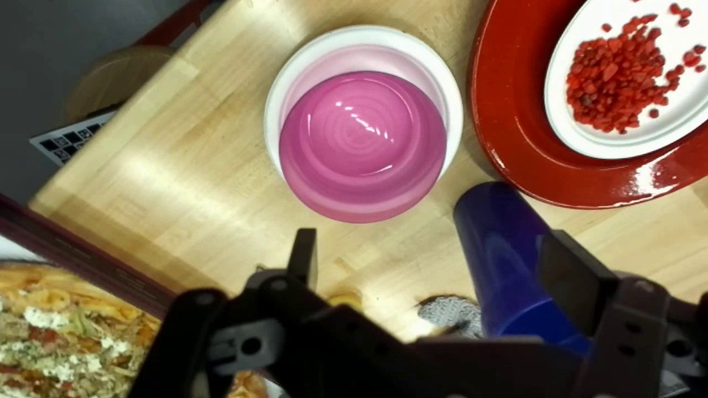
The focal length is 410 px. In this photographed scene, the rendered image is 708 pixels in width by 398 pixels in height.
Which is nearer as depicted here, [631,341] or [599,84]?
[631,341]

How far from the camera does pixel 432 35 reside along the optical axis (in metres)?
0.30

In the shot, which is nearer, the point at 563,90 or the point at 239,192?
the point at 563,90

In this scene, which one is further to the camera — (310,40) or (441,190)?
(441,190)

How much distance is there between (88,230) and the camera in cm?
38.1

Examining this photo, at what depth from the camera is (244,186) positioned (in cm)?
36.2

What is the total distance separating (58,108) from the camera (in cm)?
126.0

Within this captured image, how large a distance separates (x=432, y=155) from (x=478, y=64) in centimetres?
7.7

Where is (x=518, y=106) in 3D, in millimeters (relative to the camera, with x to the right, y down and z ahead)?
(127, -72, 316)

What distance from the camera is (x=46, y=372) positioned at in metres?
0.46

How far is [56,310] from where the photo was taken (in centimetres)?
41.1

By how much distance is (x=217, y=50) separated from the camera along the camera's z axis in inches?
11.77

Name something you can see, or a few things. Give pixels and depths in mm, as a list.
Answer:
- white paper plate [683, 105]: 321 mm
- purple bowl [362, 127]: 325 mm
- red plate [511, 111]: 313 mm
- blue cup [498, 238]: 302 mm

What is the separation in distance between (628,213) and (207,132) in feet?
1.28

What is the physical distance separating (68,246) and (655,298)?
0.43 metres

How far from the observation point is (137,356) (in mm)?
448

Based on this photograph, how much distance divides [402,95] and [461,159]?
83 mm

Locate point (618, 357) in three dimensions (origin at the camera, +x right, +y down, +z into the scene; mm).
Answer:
(52, 31, 80)
